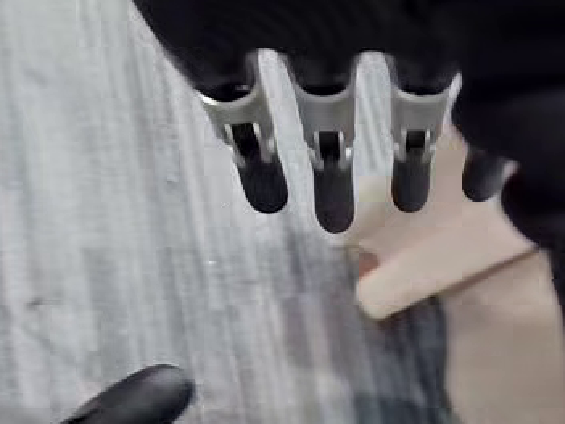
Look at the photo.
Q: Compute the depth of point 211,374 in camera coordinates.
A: 23.4 inches
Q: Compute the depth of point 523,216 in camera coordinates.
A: 2.5 inches
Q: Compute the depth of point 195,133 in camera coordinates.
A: 27.2 inches
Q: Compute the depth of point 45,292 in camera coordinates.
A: 23.6 inches
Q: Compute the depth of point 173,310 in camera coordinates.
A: 24.1 inches
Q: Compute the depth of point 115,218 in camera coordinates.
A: 25.1 inches
